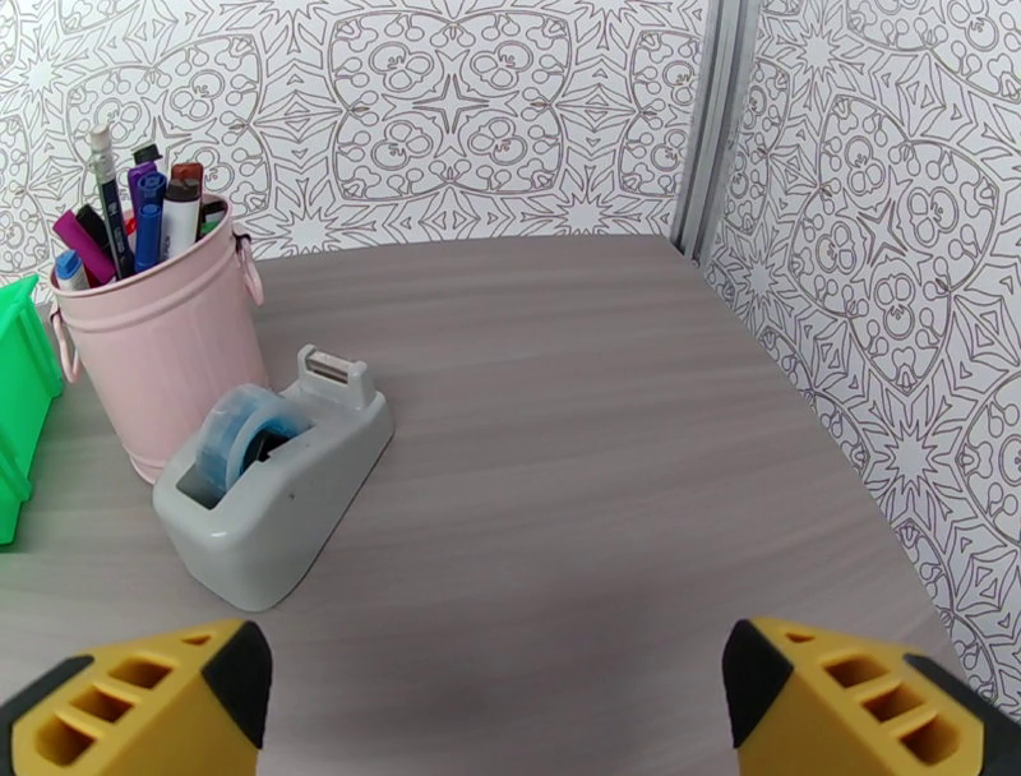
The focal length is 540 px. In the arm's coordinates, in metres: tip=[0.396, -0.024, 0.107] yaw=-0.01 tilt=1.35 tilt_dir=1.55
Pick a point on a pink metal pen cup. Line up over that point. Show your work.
Pink metal pen cup: at (153, 346)
Where the gripper would land: (507, 755)
Offset right in the image ≈ -0.145 m
Offset up in the image ≈ 0.115 m
Image right, in the arm's axes = (cos(yaw), sin(yaw)) = (cos(-0.01), sin(-0.01)) = (1.000, -0.010)
Image up, in the arm's axes = (-sin(yaw), cos(yaw)) = (0.010, 1.000)
Move = offset right · image right + offset up · image up = -0.145 · (1.000, -0.010) + 0.115 · (0.010, 1.000) = (-0.144, 0.116) m
Target = tip + move = (0.396, -0.024) + (-0.144, 0.116) = (0.252, 0.092) m
Distance to move = √((-0.144)² + 0.116²) = 0.185 m
Lined up already (within 0.02 m)? 0.185 ≥ 0.02, so no
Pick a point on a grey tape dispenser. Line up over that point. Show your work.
Grey tape dispenser: at (273, 511)
Where the gripper would land: (507, 755)
Offset right in the image ≈ -0.084 m
Offset up in the image ≈ 0.070 m
Image right, in the arm's axes = (cos(yaw), sin(yaw)) = (cos(-0.01), sin(-0.01)) = (1.000, -0.010)
Image up, in the arm's axes = (-sin(yaw), cos(yaw)) = (0.010, 1.000)
Move = offset right · image right + offset up · image up = -0.084 · (1.000, -0.010) + 0.070 · (0.010, 1.000) = (-0.083, 0.071) m
Target = tip + move = (0.396, -0.024) + (-0.083, 0.071) = (0.313, 0.047) m
Distance to move = √((-0.083)² + 0.071²) = 0.109 m
Lined up already (within 0.02 m)? 0.109 ≥ 0.02, so no
